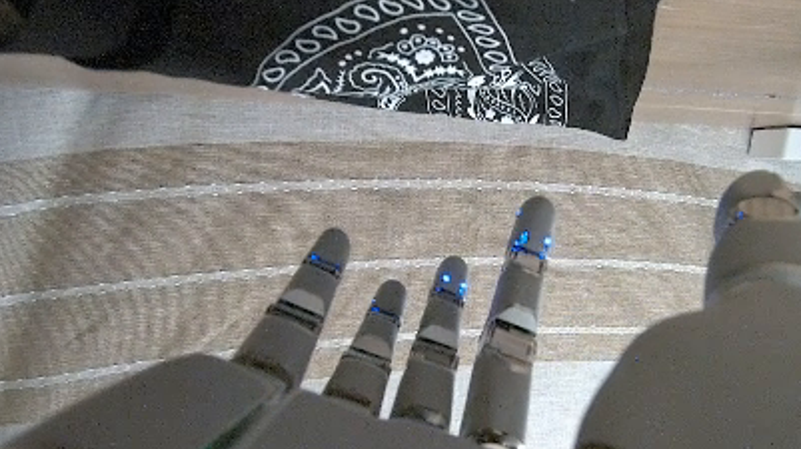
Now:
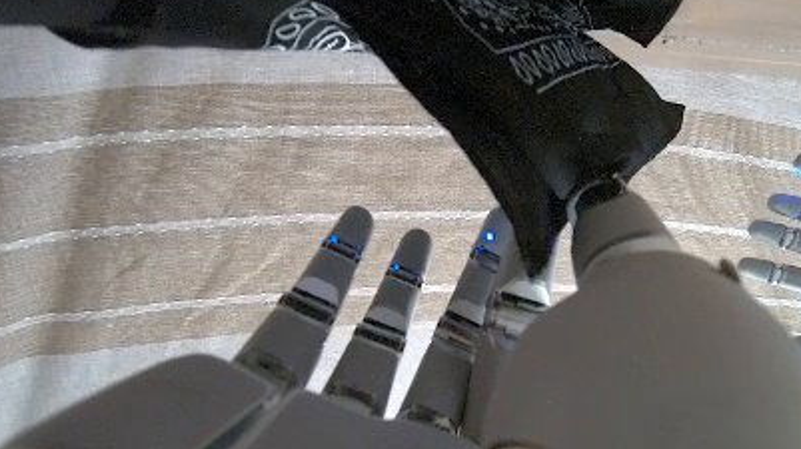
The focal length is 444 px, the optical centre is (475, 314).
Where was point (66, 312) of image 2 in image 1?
[19, 379]
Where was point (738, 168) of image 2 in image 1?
[692, 209]
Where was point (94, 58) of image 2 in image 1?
[64, 123]
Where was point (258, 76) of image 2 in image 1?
[228, 137]
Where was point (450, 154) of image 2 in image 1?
[418, 205]
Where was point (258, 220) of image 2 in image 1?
[226, 275]
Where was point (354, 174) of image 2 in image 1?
[324, 227]
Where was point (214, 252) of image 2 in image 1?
[180, 309]
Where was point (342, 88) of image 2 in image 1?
[311, 146]
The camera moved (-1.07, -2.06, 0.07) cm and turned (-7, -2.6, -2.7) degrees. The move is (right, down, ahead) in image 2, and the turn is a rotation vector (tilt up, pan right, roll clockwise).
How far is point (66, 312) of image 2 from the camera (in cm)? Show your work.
In image 1: (19, 379)
Lens distortion: small
With the camera's turn undone = (19, 379) rotated by (7, 2.6, 2.7) degrees = (60, 303)
Parallax in y = 303 − 312 = -9 px, too small to triangulate
Estimated depth ≈ 63.8 cm
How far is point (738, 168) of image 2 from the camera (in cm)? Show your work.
In image 1: (692, 209)
Lens distortion: small, but non-square pixels can throw off triangulation
Estimated depth ≈ 72.6 cm
